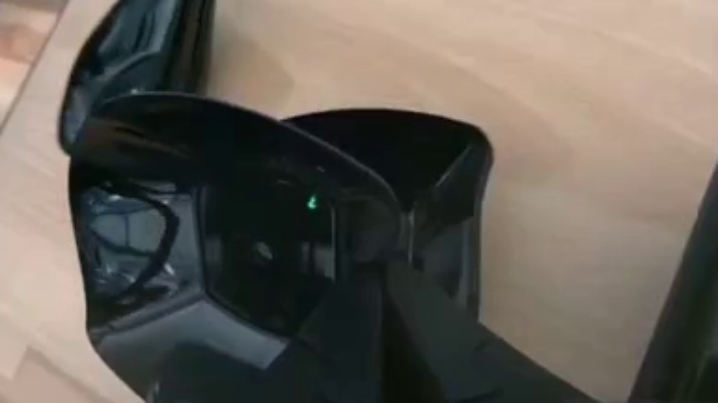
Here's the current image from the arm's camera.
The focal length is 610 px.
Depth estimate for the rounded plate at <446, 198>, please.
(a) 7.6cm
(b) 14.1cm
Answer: b
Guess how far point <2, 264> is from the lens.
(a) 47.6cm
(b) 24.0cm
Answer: b
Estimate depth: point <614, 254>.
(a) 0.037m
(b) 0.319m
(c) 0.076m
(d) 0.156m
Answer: d
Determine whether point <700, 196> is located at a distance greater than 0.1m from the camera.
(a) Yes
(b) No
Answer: a
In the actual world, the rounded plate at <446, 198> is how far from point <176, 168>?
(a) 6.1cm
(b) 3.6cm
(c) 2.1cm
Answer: a
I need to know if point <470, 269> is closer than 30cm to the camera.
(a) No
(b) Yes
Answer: b
